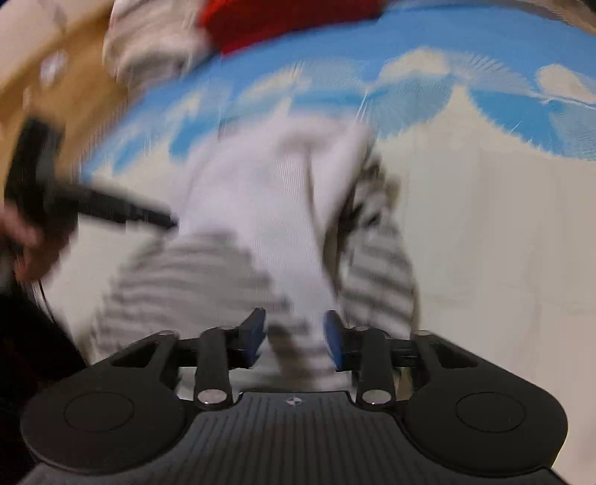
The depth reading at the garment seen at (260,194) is 7 inches.
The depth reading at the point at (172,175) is 18 inches.
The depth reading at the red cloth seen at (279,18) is 25 inches.
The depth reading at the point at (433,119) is 12 inches.
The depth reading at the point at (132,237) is 16 inches.
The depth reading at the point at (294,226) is 7 inches.
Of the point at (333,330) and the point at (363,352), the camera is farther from the point at (333,330).
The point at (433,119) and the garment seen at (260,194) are 10 inches apart.
